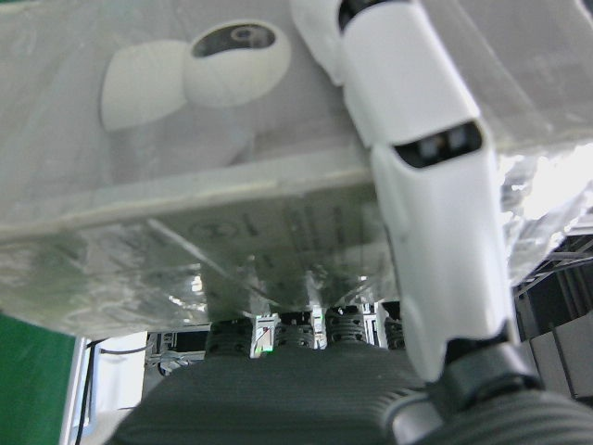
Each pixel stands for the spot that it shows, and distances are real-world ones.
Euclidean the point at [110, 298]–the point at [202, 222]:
0.061 m
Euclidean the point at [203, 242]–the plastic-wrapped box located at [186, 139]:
0.026 m
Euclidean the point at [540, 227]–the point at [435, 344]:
0.060 m
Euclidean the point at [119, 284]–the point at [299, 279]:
0.056 m
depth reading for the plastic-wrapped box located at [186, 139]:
0.102 m
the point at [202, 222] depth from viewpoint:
0.101 m
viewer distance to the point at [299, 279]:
0.139 m
